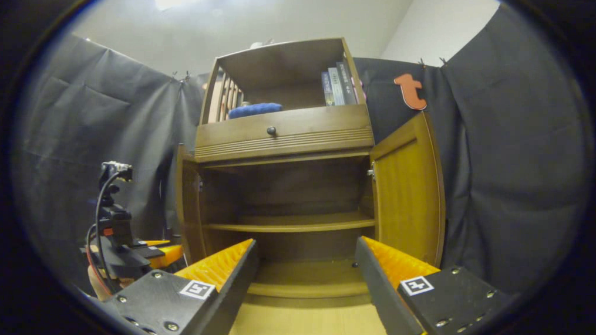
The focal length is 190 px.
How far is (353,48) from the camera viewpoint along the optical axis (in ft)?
6.589

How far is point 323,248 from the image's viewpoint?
81.1 centimetres

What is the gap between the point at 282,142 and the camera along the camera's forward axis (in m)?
0.530

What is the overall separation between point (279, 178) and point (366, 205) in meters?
0.447

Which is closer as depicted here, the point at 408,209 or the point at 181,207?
the point at 408,209

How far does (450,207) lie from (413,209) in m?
0.810

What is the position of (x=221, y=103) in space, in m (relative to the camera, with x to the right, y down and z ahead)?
(-0.348, -0.323, 0.749)

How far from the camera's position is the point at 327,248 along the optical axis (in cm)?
80.8

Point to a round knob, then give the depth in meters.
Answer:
(271,131), 0.521 meters

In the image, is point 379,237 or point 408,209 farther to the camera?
point 379,237

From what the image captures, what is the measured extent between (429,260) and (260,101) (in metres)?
1.091

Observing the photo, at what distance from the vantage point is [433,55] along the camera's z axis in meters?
1.005

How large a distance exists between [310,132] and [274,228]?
1.090ft

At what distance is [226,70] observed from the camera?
819mm

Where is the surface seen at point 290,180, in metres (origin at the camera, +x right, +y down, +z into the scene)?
(-0.034, 0.074, 0.901)

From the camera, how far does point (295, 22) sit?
151.5cm

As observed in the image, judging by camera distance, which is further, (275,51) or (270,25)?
(270,25)

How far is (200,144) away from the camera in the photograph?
22.37 inches
